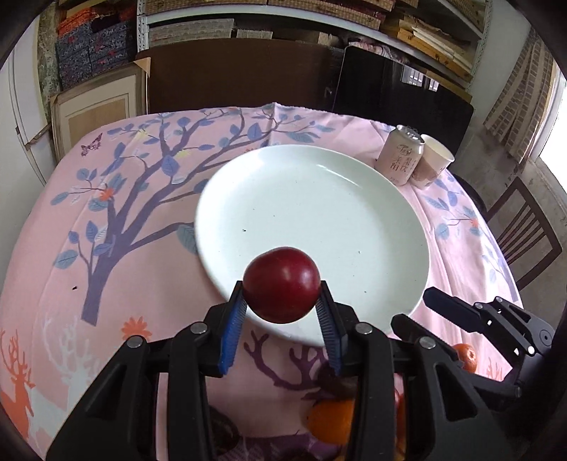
Can you tell whether the red tomato at (282,279) is broader than 2 cm? Yes or no?
yes
Is the white plate at (318,200) nearer the camera than the red tomato at (282,279), or is it the reverse?
Depth-wise, of the white plate at (318,200) and the red tomato at (282,279), the nearer is the red tomato.
